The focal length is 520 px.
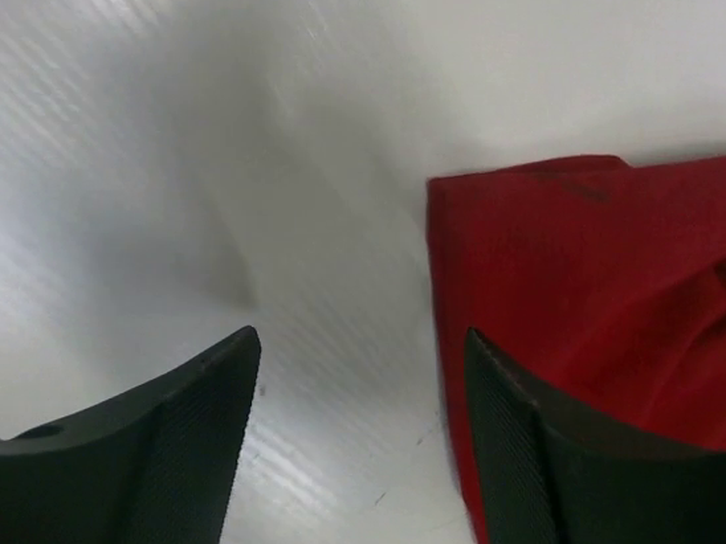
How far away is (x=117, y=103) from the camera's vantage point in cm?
12.7

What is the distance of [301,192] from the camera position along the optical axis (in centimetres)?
14.8

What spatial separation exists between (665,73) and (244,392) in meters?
0.165

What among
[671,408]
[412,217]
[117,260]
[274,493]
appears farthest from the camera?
[671,408]

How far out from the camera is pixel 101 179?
0.133m

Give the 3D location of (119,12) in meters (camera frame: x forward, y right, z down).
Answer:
(0.121, -0.056, -0.060)

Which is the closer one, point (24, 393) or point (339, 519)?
point (24, 393)

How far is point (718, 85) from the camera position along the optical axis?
17.6 centimetres

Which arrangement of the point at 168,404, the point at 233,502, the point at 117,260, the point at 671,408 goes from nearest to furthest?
the point at 168,404 → the point at 233,502 → the point at 117,260 → the point at 671,408

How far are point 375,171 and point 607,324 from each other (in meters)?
0.101

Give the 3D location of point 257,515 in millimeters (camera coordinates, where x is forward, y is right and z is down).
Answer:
(187, -38, 88)

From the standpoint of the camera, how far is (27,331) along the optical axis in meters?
0.141

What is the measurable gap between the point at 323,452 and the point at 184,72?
0.129 metres

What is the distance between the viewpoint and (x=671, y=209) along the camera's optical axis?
0.176 meters

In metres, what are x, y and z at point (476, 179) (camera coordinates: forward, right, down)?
(0.161, 0.035, -0.029)

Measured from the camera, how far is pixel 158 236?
0.464 feet

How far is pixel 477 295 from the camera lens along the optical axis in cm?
17.1

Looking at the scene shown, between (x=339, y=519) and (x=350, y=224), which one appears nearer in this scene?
(x=350, y=224)

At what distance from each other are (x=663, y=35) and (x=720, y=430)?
0.163 meters

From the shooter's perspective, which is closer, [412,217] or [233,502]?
[233,502]

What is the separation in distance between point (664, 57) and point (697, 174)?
0.141 ft

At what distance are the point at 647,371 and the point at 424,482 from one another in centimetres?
9.6

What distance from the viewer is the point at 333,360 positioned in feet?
0.563
